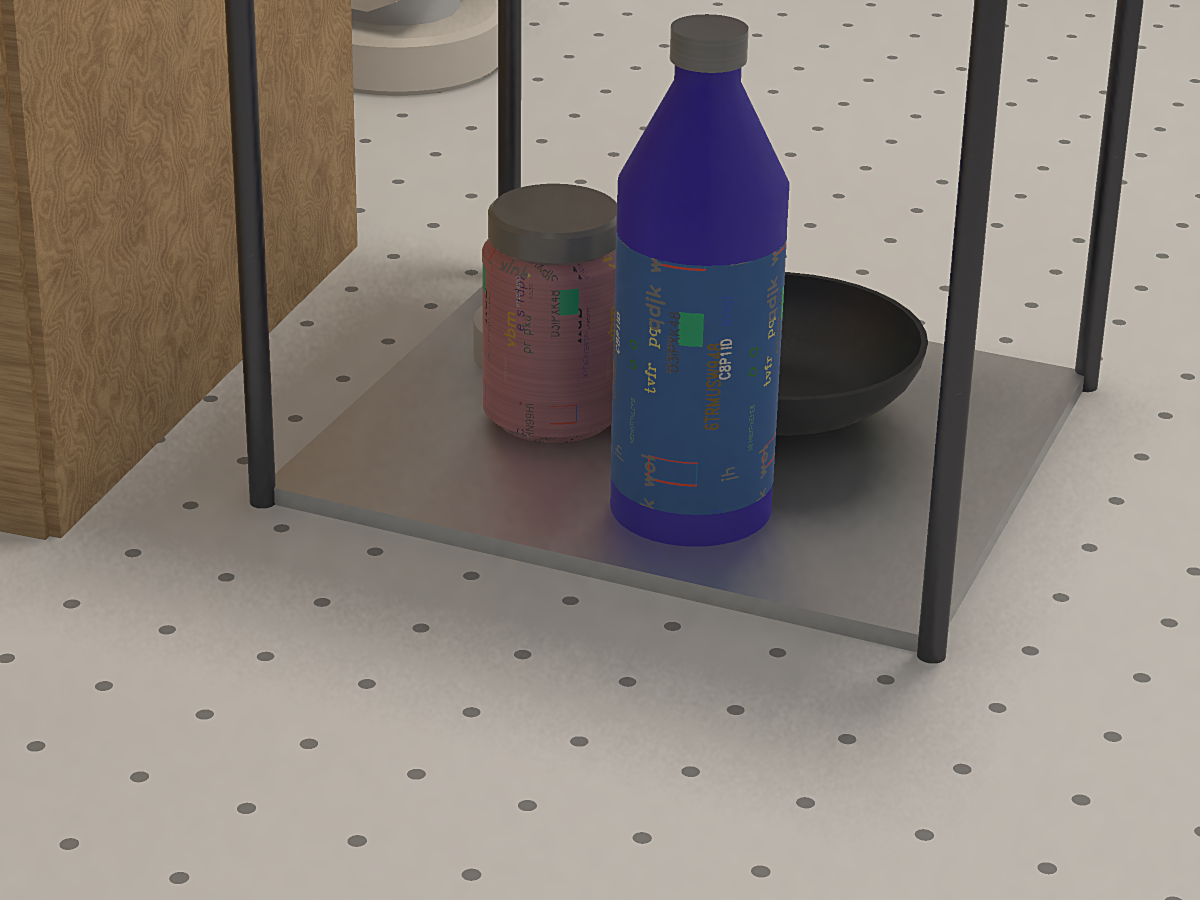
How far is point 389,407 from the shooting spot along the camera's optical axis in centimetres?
120.0

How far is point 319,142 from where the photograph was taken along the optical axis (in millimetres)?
1305

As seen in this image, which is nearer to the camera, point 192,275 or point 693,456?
point 693,456

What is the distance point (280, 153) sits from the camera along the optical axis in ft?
4.139

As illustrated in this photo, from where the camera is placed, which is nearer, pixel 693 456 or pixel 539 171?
pixel 693 456

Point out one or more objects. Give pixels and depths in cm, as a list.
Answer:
- bottle [698,303]: 104.4 cm

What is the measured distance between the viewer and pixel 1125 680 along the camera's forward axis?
1028mm

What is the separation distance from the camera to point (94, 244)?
1094 millimetres

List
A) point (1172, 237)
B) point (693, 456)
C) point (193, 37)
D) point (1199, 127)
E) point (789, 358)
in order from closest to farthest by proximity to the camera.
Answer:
point (693, 456) < point (193, 37) < point (789, 358) < point (1172, 237) < point (1199, 127)

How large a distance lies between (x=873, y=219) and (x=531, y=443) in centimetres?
32.5

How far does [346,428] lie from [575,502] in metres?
0.120

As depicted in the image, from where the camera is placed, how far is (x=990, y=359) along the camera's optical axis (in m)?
1.255

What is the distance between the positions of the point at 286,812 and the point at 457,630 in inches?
5.27

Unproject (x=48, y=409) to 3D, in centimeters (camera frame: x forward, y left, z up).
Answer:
(108.1, 22.3, 1.6)

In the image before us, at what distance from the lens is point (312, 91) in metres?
1.286

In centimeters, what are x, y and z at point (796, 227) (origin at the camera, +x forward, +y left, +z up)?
(140.8, -10.3, 11.7)

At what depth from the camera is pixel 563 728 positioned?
993mm

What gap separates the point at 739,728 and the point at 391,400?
28.6cm
